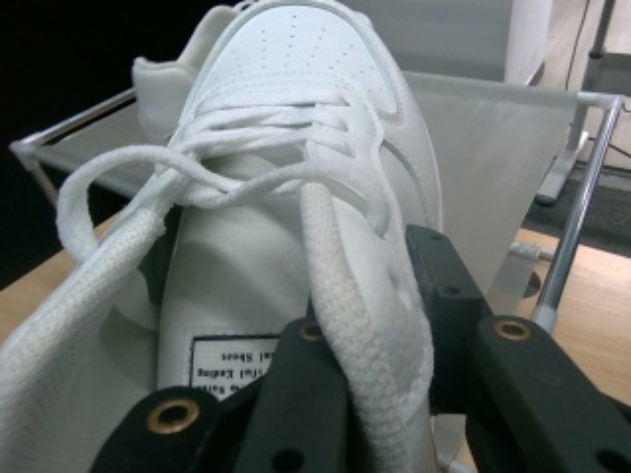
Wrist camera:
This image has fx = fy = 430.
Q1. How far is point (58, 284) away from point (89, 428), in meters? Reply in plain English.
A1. It's about 0.563m.

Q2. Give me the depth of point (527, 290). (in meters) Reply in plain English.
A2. Maybe 0.427m.

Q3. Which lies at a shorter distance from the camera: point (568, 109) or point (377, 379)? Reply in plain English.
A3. Point (377, 379) is in front.

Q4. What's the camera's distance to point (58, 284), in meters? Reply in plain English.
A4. Looks like 0.570m.

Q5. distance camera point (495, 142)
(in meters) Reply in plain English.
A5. Maybe 0.314m.

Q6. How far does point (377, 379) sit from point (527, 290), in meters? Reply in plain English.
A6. Somewhere around 0.421m.

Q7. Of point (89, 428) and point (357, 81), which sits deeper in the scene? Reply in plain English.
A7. Point (357, 81) is the more distant one.

